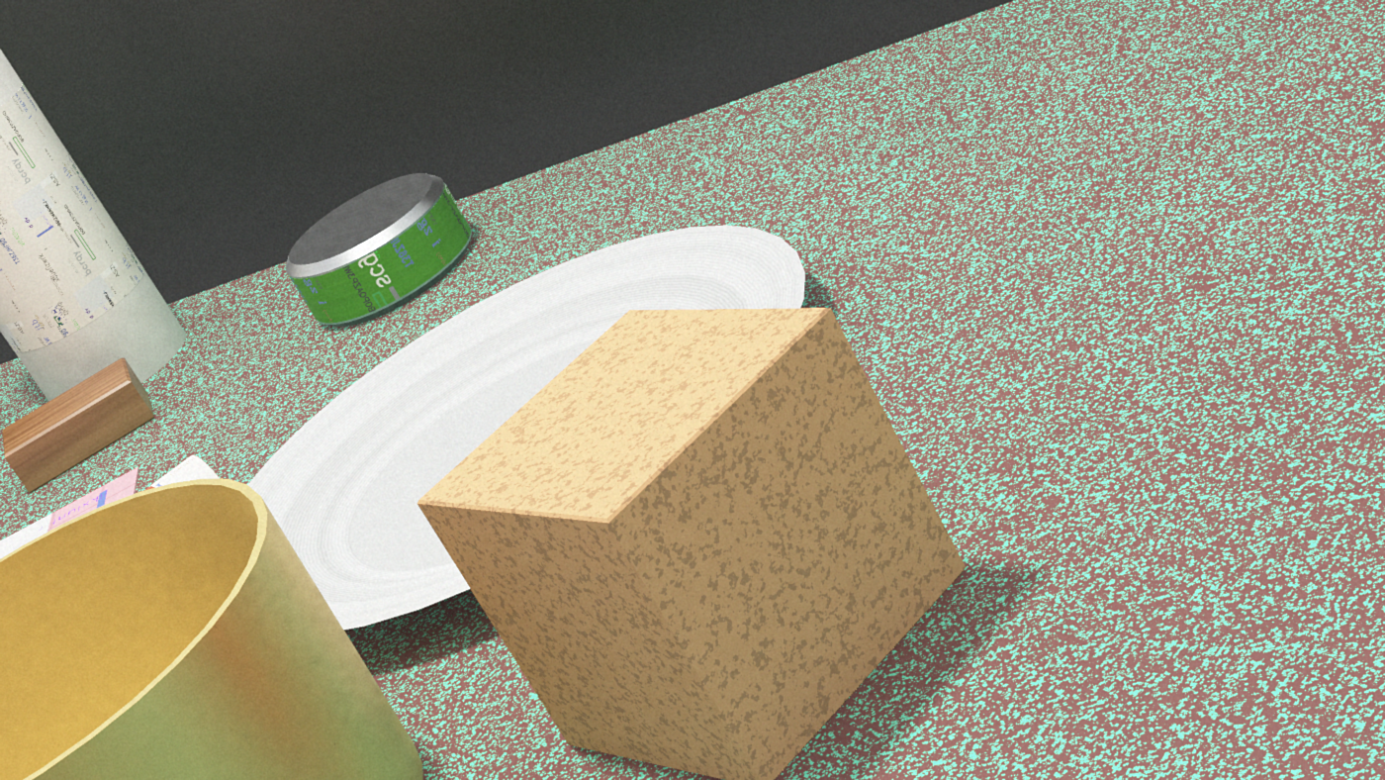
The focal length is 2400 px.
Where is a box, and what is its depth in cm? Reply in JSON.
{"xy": [698, 537], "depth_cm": 61.5}
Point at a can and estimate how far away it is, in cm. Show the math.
Position in the image: (379, 249)
Edge pixels: (302, 296), (456, 204)
Size in pixels = sqrt((456 - 302)^2 + (296 - 204)^2) = 179 px
Real size: about 8.3 cm
Distance from the camera = focal length * real size / size in pixels = 2400 * 8.3 / 179 = 111.3 cm
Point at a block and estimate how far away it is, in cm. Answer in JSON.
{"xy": [76, 425], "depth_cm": 112.6}
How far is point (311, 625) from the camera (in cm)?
68.4
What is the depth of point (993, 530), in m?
0.689
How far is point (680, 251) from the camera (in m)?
0.948
